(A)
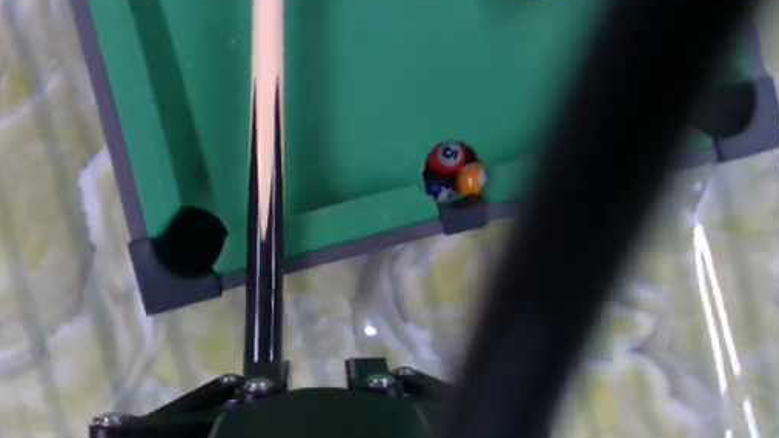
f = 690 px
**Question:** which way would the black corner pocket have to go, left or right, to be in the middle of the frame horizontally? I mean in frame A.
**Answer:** Right.

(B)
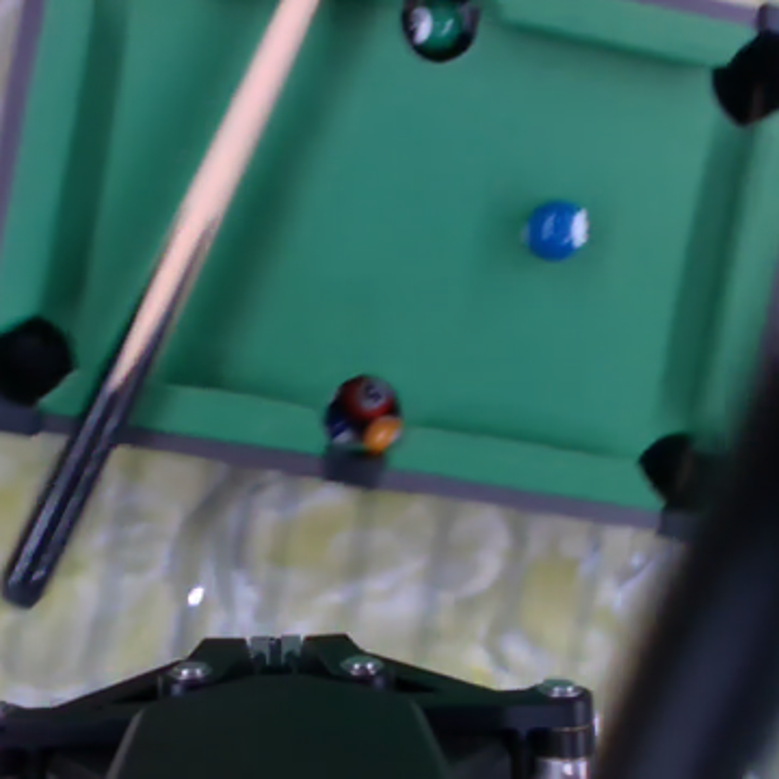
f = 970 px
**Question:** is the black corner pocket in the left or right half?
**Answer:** Right.

